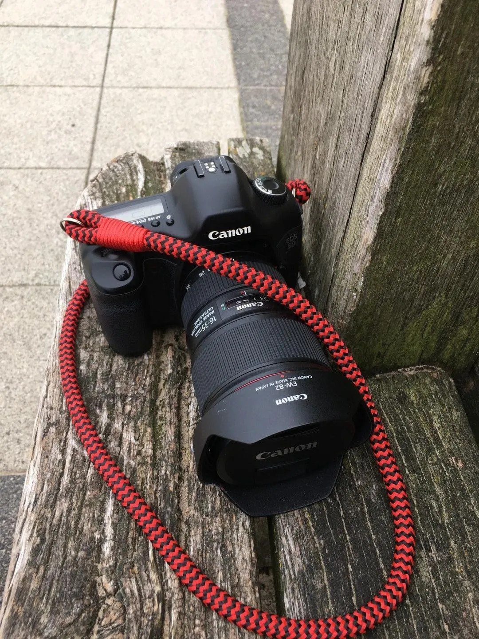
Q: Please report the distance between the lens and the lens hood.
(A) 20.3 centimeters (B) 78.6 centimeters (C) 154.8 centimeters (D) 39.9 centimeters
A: D
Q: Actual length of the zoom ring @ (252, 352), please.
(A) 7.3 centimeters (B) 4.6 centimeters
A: A
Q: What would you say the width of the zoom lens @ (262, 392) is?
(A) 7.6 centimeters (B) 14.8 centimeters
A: A
